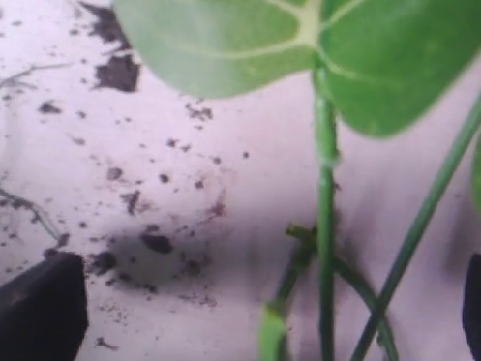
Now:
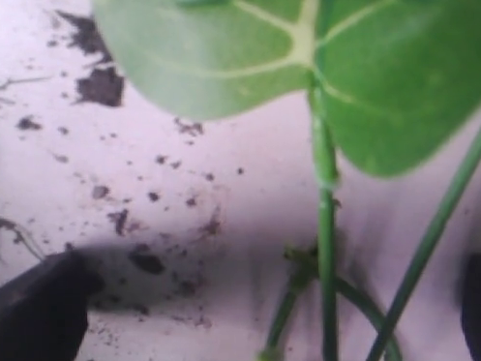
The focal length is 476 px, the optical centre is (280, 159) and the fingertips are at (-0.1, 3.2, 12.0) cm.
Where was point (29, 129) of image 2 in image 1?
[50, 113]
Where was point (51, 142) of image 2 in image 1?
[70, 126]
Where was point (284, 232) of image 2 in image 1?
[286, 214]
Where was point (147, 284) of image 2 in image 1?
[156, 263]
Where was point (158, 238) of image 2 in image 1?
[167, 219]
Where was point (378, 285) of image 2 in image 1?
[372, 267]
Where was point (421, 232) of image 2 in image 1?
[414, 214]
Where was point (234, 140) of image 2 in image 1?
[241, 126]
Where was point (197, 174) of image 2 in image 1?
[206, 157]
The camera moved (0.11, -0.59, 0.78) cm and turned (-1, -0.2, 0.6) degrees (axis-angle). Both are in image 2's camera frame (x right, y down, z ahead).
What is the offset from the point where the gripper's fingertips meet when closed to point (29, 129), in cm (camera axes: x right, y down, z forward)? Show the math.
In image 1: (50, 113)
Lens distortion: small
Corrected for the turn = (50, 113) rotated by (1, 0.2, -0.6) degrees = (51, 107)
Disparity in x = 51 − 29 = 22 px
Pixels from centre = 51 − 280 = -229 px
Depth = (focal length × move right − pixels from centre × move ahead) / disparity = (476 × 0.11 − (-229) × 0.78) / 22 = (52.36 − (-178.62)) / 22 = 230.98 / 22 = 10.5 cm
Right of the camera = (x − centre x) × depth / focal length = (29 − 280) × 10.5 / 476 = -5.5 cm
Down from the camera = (y − centre y) × depth / focal length = (129 − 159) × 10.5 / 476 = -0.7 cm
Offset = (right, down, depth) − fingertips = (-5.5, -0.7, 10.5) − (-0.1, 3.2, 12.0) = (-5.4, -3.9, -1.5) cm
Is that point where the fingertips would close? no
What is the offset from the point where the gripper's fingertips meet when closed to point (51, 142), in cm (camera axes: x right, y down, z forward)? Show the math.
In image 1: (70, 126)
Lens distortion: small
Corrected for the turn = (70, 126) rotated by (1, 0.2, -0.6) degrees = (71, 120)
Disparity in y = 120 − 142 = -22 px
Pixels from centre = 120 − 159 = -39 px
Depth = (focal length × move down − pixels from centre × move ahead) / disparity = (476 × (-0.59) − (-39) × 0.78) / (-22) = (-280.84 − (-30.42)) / (-22) = -250.42 / (-22) = 11.4 cm
Right of the camera = (x − centre x) × depth / focal length = (51 − 280) × 11.4 / 476 = -5.5 cm
Down from the camera = (y − centre y) × depth / focal length = (142 − 159) × 11.4 / 476 = -0.4 cm
Offset = (right, down, depth) − fingertips = (-5.5, -0.4, 11.4) − (-0.1, 3.2, 12.0) = (-5.4, -3.6, -0.6) cm
Is that point where the fingertips would close? no
